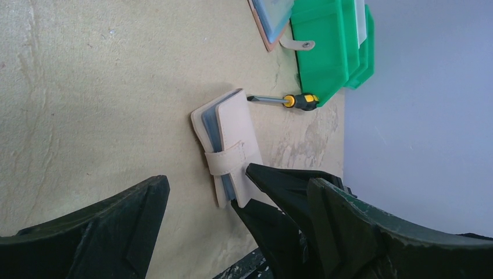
fingertip distance (the screwdriver located at (290, 100)) = 24.8 cm
left/right shift for the card holder located at (228, 131) = left by 1.2 cm
the card holder located at (228, 131) approach depth from the fingertips = 7.6 cm
